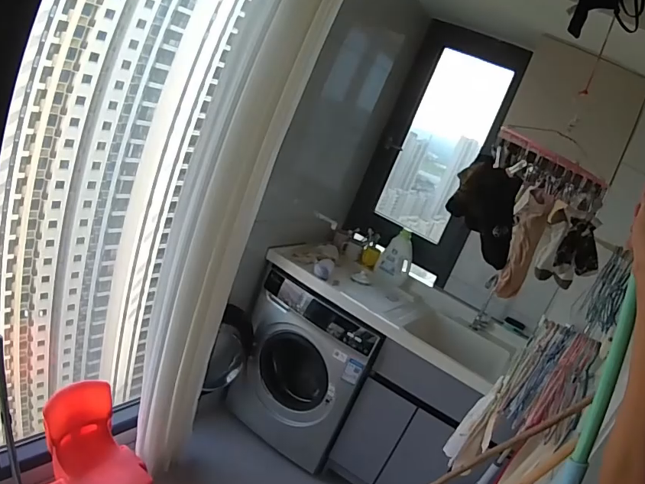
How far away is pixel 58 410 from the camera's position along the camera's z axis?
46.62 inches

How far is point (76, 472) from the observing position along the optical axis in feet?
3.914

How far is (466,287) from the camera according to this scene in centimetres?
223.7

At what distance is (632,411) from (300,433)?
1.836 meters

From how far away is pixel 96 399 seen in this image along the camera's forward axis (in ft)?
4.325

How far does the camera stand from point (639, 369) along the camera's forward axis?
0.341 metres

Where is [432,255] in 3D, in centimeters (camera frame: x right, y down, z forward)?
(51.9, 6.4, 218.6)

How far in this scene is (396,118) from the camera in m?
2.330

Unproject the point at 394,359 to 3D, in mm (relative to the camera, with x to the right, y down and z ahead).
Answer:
(280, 466, 1812)

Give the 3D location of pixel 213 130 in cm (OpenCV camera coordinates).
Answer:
(-30.8, -30.8, 126.4)

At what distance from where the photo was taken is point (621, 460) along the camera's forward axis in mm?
325

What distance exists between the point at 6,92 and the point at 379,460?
6.195ft

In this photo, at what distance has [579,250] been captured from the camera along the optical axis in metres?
0.970

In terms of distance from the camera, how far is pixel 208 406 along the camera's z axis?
215.3 centimetres
